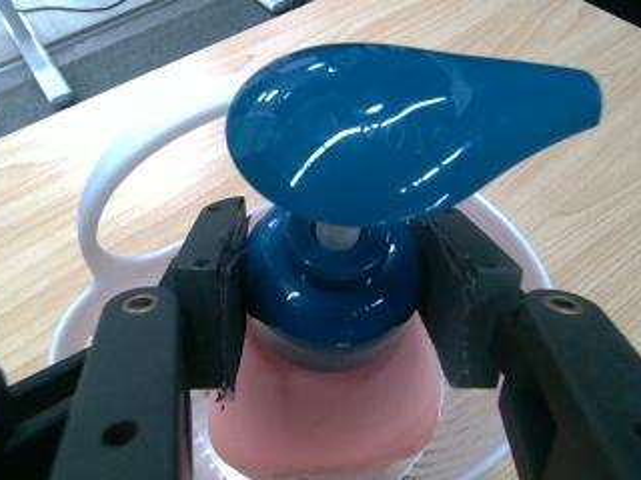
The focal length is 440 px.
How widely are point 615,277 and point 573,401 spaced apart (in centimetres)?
22.2

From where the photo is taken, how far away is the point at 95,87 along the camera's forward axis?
4.198 ft

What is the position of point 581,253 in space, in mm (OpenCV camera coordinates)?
(143, 7, 245)

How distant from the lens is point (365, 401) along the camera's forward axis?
3.61 inches

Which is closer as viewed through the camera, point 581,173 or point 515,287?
point 515,287

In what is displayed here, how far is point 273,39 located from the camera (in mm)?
346

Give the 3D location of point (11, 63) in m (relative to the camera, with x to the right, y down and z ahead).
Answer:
(-0.985, -0.564, 1.328)

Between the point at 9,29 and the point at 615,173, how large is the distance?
1.670m

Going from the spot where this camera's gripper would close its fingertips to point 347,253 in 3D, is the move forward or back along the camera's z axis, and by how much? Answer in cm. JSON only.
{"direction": "back", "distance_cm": 4.1}

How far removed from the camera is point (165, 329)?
0.065m

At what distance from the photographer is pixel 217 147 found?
0.282m

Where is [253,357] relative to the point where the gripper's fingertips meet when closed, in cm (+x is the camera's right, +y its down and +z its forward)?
(-1.9, 2.3, -2.0)

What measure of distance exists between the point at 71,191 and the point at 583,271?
30.0 cm

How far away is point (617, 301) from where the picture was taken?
0.230 metres

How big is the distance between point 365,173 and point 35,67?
62.08 inches

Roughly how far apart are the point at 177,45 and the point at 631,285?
148.1cm

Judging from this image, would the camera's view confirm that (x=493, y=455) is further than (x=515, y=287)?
Yes

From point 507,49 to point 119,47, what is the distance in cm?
139.9

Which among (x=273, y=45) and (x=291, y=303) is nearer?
(x=291, y=303)

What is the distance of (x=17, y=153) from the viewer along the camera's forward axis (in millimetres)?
277

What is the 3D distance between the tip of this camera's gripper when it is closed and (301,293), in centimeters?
3.9

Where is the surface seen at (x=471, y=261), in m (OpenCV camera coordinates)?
(0.027, 0.004, 0.078)

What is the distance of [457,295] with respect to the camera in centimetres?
8.0

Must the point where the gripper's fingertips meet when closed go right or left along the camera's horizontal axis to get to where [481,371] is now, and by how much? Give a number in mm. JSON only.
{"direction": "right", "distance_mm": 25}

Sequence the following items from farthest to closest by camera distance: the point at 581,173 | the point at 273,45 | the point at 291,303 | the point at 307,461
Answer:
the point at 273,45, the point at 581,173, the point at 307,461, the point at 291,303

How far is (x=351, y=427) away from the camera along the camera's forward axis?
94mm

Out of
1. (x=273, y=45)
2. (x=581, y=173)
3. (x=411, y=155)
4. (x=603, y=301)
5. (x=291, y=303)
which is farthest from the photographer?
(x=273, y=45)
